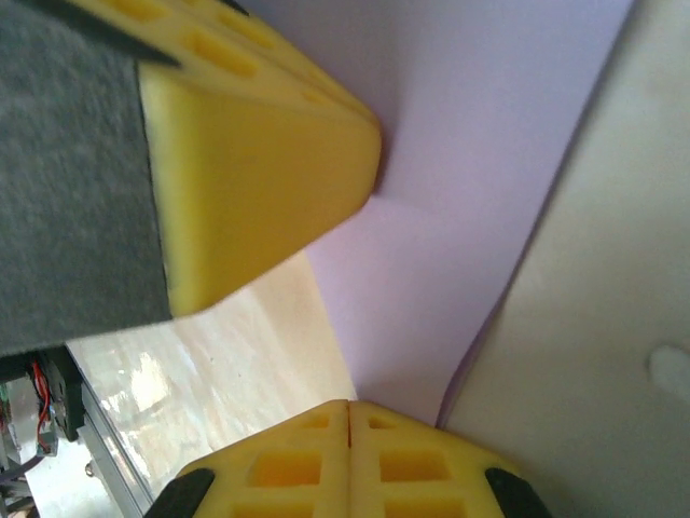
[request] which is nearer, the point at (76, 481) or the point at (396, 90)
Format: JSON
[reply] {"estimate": "point at (396, 90)"}
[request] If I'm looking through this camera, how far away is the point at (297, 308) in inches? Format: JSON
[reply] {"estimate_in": 4.0}
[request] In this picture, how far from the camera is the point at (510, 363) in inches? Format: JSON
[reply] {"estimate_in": 2.6}
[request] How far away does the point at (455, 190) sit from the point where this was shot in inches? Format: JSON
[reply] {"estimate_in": 2.6}
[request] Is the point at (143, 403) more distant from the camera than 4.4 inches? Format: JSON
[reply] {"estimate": true}
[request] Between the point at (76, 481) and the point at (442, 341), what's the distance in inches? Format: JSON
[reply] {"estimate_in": 17.0}
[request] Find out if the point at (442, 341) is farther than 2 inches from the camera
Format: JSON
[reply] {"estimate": true}
